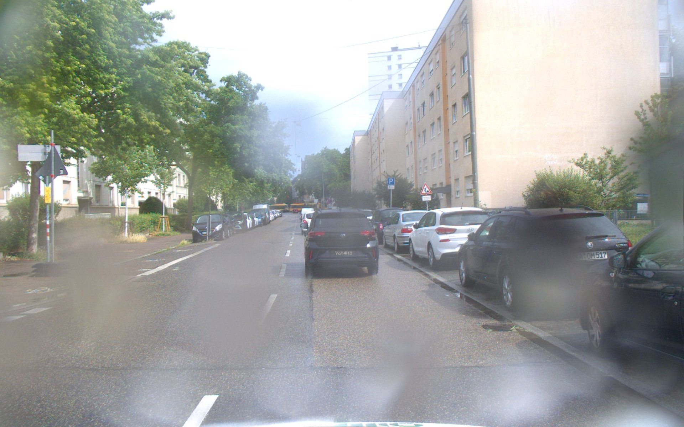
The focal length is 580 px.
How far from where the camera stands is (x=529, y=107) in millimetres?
38018

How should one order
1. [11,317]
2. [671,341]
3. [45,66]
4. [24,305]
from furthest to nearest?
[45,66]
[24,305]
[11,317]
[671,341]

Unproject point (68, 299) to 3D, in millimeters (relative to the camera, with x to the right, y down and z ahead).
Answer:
(-5004, 1525, 10333)

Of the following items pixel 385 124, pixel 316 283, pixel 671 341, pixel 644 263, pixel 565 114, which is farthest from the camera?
pixel 385 124

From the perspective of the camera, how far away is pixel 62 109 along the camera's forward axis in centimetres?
1813

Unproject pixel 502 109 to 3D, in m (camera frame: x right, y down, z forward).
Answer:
(10.22, -6.36, 38.00)

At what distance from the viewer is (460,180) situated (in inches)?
1704

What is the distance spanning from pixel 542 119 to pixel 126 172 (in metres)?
25.9

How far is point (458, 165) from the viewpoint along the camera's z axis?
43813 millimetres

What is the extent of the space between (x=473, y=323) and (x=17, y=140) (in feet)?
49.0

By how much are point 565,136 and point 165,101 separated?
27.7 metres

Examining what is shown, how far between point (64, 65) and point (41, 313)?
37.7ft

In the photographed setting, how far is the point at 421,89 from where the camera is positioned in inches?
2381

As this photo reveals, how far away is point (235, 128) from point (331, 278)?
3129 centimetres

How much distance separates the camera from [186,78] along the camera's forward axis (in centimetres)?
2105

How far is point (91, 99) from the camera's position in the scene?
1936 cm

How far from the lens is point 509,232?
852 centimetres

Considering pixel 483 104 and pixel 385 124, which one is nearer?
pixel 483 104

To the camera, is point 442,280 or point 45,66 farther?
point 45,66

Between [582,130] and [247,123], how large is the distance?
2425 cm

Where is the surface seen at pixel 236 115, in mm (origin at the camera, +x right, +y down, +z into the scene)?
(-9022, -7327, 46592)

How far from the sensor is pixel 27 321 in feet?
26.9

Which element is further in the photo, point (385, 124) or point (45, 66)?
point (385, 124)
